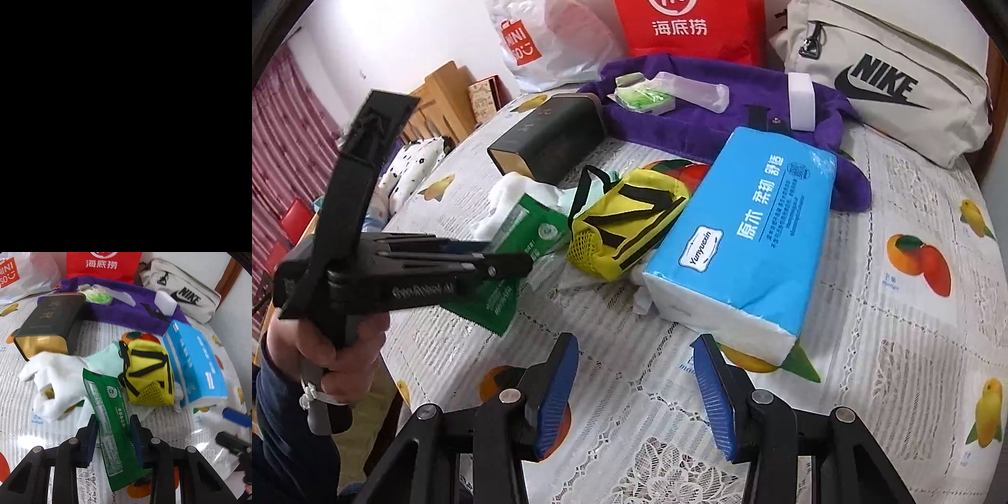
| depth to the green foil packet near 110,420 | 12 centimeters. |
| depth to the blue tissue pack near 195,360 | 17 centimeters. |
| depth to the white cloth near 56,376 | 12 centimeters. |
| depth to the glossy tablecloth near 205,433 | 17 centimeters. |
